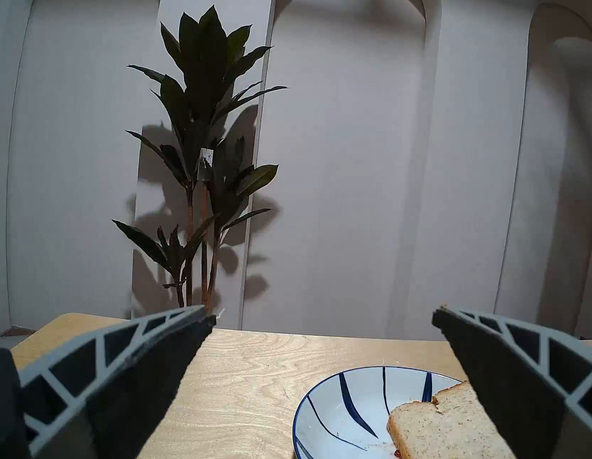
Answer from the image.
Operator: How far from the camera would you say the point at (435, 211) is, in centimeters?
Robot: 157.4 cm
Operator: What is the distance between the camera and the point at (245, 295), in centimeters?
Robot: 180.2 cm
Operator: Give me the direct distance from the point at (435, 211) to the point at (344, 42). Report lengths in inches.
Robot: 37.6 in
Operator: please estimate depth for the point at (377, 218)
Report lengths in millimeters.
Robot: 1772 mm
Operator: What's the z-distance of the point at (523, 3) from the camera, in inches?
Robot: 57.2 in
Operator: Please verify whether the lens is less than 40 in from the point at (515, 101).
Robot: no
